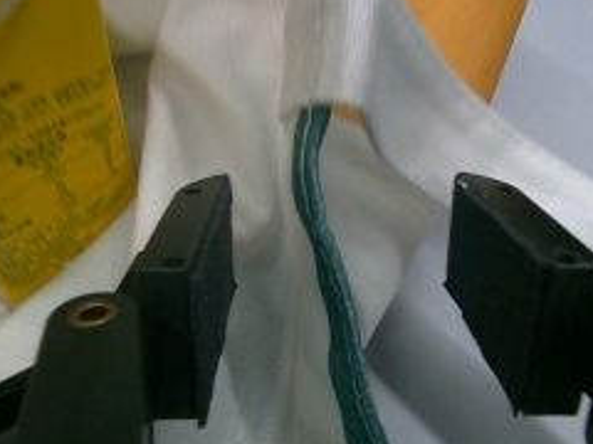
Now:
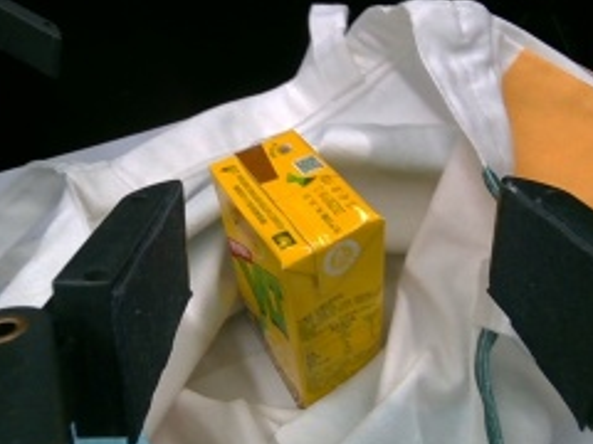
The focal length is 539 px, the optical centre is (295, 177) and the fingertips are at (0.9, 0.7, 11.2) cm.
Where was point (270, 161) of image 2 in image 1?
out of view
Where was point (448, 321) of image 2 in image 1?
[239, 125]
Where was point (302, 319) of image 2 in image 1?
out of view
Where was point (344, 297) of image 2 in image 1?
[27, 90]
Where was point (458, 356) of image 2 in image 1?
[260, 179]
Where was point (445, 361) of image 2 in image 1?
[240, 191]
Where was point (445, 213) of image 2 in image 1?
out of view
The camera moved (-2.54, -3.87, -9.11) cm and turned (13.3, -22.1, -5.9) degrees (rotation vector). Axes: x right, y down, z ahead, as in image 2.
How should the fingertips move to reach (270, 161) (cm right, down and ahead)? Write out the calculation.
In image 1: out of view, so can't triangulate
Depth by eye ≈ 20.9 cm
Right of the camera = (x - centre x) × depth / focal length = (270 - 295) × 20.9 / 539 = -1.0 cm
Down from the camera = (y - centre y) × depth / focal length = (161 - 177) × 20.9 / 539 = -0.6 cm
From the fingertips = (right, down, depth) - fingertips = (-1.0, -0.6, 20.9) - (0.9, 0.7, 11.2) = (-1.9, -1.3, 9.7) cm
If I closed now, would that point be between the fingertips? no
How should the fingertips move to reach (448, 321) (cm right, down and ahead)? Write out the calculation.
In image 1: (239, 125)
Lens distortion: small
With the camera's turn undone = (239, 125) rotated by (-13.3, 22.1, 5.9) degrees = (451, 258)
Shift in y = 258 - 321 = -63 px
Pixels from centre = 258 - 177 = 81 px
Depth = (focal length × move down - pixels from centre × move ahead) / shift = (539 × (-3.87) - 81 × (-9.11)) / (-63) = (-2085.93 - (-737.91)) / (-63) = -1348.02 / (-63) = 21.4 cm
Right of the camera = (x - centre x) × depth / focal length = (448 - 295) × 21.4 / 539 = 6.1 cm
Down from the camera = (y - centre y) × depth / focal length = (321 - 177) × 21.4 / 539 = 5.7 cm
From the fingertips = (right, down, depth) - fingertips = (6.1, 5.7, 21.4) - (0.9, 0.7, 11.2) = (5.2, 5.0, 10.2) cm
If I closed now, would that point be between the fingertips? no
